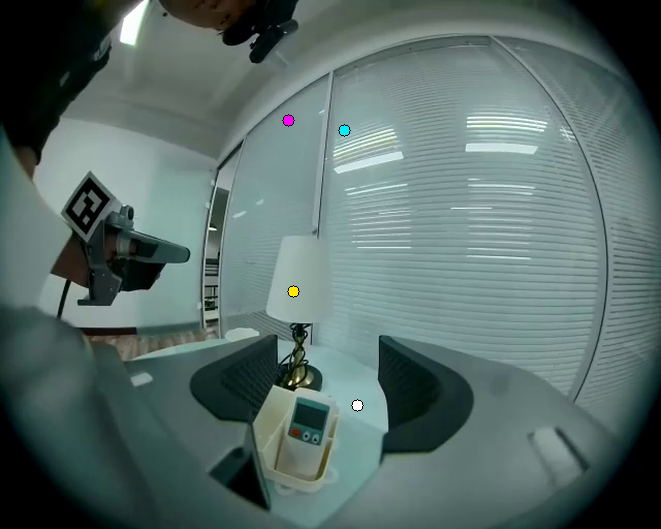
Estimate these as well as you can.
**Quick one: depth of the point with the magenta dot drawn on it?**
About 34.3 in.

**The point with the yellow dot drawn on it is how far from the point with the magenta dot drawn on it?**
About 49.0 in.

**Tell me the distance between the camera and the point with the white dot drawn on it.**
About 11.3 in.

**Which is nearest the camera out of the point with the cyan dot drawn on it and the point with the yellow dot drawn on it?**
The point with the yellow dot drawn on it.

